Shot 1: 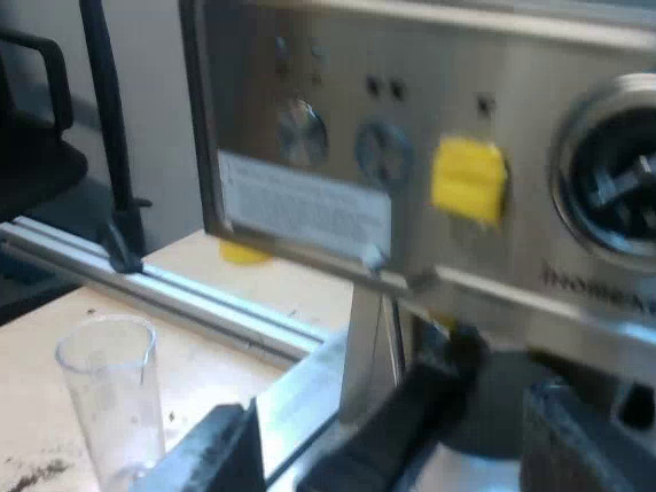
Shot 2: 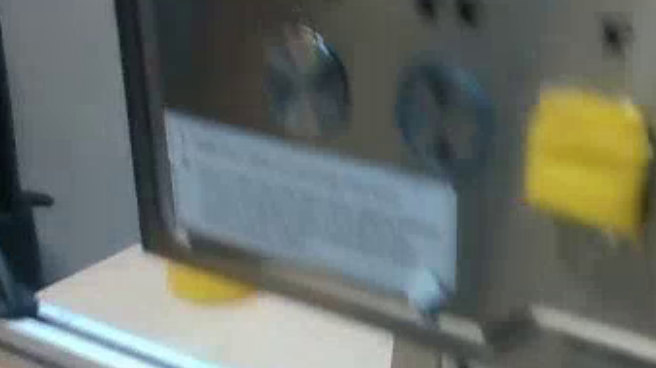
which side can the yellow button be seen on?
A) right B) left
A

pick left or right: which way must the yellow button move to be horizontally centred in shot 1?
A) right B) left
B

